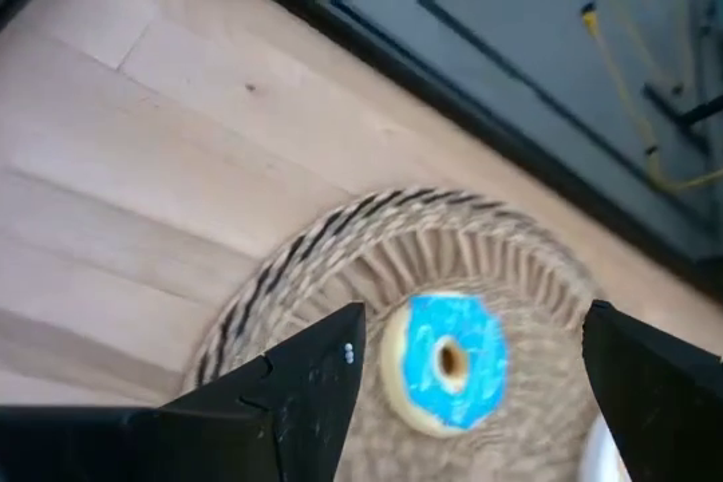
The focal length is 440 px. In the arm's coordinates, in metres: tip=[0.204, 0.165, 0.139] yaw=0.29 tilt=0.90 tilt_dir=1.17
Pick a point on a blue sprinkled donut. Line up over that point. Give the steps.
Blue sprinkled donut: at (445, 352)
Going straight down, the gripper lands at: (266, 349)
Error right in the picture: about 0.087 m
Error up in the picture: about 0.000 m
Picture right, in the arm's axes = (cos(yaw), sin(yaw)) = (cos(0.29), sin(0.29)) = (0.958, 0.286)
Picture up, in the arm's axes = (-sin(yaw), cos(yaw)) = (-0.286, 0.958)
Move = error right * picture right + error up * picture up = 0.087 * (0.958, 0.286) + 0.000 * (-0.286, 0.958) = (0.083, 0.025) m
Goal = tip + move = (0.204, 0.165) + (0.083, 0.025) = (0.287, 0.190) m
Distance to move = sqrt(0.083^2 + 0.025^2) = 0.087 m
Lined up to begin with (within 0.02 m)? 0.087 >= 0.02, so no
